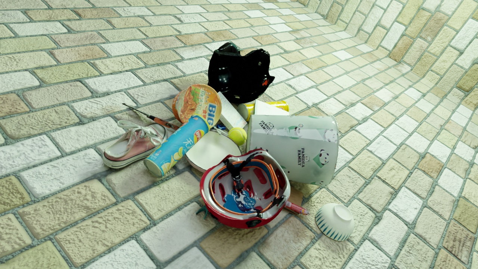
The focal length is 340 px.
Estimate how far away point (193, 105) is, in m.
1.069
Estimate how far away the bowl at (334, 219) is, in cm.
102.4
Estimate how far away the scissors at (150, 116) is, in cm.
109.2
